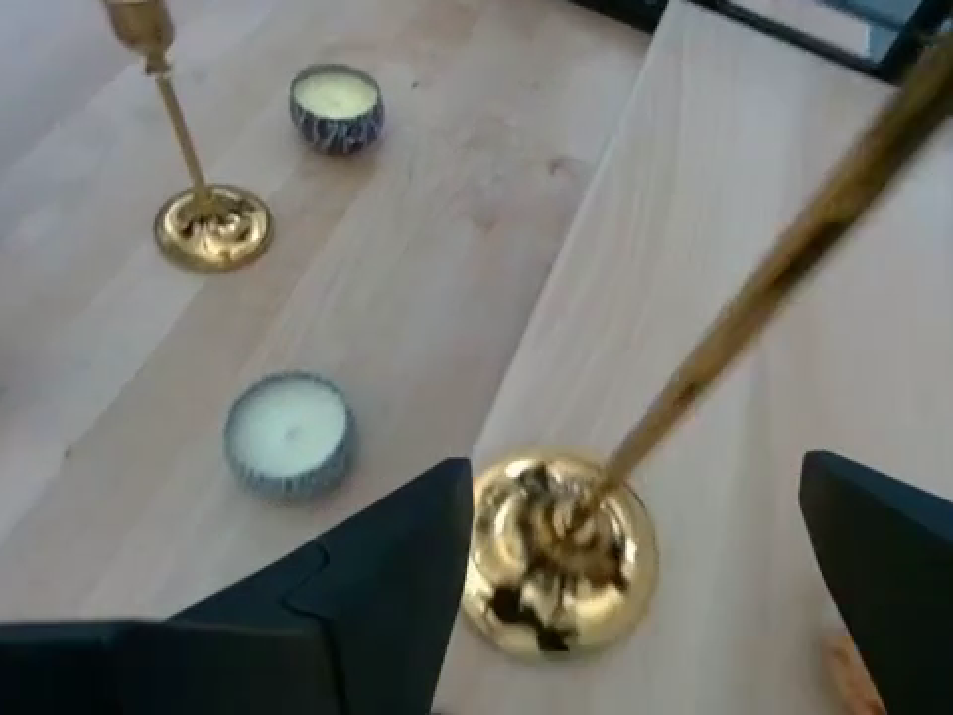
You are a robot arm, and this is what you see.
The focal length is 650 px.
Operator: Suppose the gold candlestick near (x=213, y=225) gets bumped leftward in the photo. Does that move it toward the centre?
A) yes
B) no
Robot: B
Operator: Suppose a toy car drives from the gold candlestick straight to the photo's right side. Does it have to cross the middle of the photo?
A) no
B) yes
Robot: B
Operator: If the white tealight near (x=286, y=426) were slid straight up to the top edge of the photo, would it still be in the left half?
A) no
B) yes
Robot: B
